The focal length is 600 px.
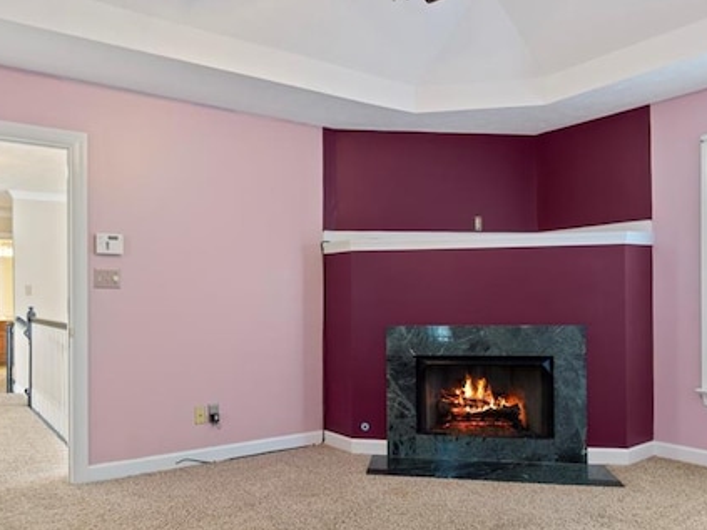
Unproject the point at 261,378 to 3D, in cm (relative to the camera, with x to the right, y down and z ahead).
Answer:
(-67, 82, 430)

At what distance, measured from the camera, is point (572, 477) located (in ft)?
12.0

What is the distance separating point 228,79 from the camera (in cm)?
361

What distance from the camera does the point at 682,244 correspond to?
13.6ft

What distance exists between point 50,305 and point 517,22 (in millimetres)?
6170

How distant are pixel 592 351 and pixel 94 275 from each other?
3.29 meters

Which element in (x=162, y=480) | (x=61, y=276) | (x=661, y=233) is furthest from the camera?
(x=61, y=276)

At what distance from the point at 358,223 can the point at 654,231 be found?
82.6 inches

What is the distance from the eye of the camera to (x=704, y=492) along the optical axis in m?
3.44

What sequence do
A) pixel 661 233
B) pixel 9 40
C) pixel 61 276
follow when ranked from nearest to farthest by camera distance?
pixel 9 40 < pixel 661 233 < pixel 61 276

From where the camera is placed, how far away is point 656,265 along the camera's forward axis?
427cm

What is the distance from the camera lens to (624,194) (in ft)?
14.6

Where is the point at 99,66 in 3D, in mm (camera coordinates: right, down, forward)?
(-1451, -1132, 3373)

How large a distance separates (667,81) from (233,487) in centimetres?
361

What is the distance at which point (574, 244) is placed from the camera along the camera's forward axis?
13.5ft

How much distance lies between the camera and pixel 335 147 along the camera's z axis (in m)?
4.72

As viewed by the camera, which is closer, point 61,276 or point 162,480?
point 162,480

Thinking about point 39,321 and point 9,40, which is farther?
point 39,321

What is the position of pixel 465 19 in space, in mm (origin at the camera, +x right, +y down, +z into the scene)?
(707, -1563, 3894)

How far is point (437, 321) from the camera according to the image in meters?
4.25

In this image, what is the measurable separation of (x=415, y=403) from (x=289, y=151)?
206cm

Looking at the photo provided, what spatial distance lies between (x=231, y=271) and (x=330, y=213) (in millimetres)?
946

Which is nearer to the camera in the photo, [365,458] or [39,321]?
[365,458]
